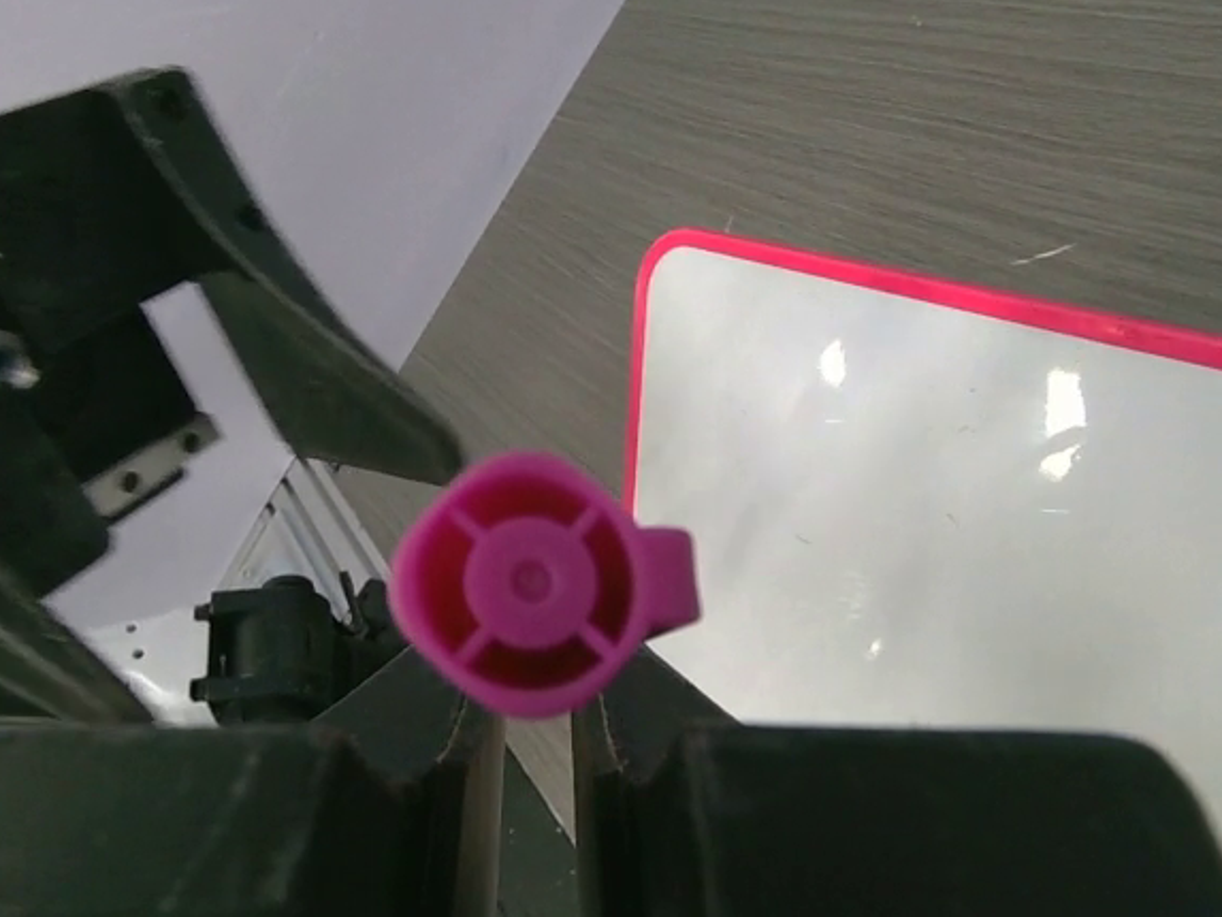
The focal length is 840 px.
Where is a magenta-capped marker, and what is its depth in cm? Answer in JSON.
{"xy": [532, 585], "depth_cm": 6.4}
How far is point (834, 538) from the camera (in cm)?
24.9
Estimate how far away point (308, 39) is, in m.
0.62
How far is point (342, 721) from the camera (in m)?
0.08
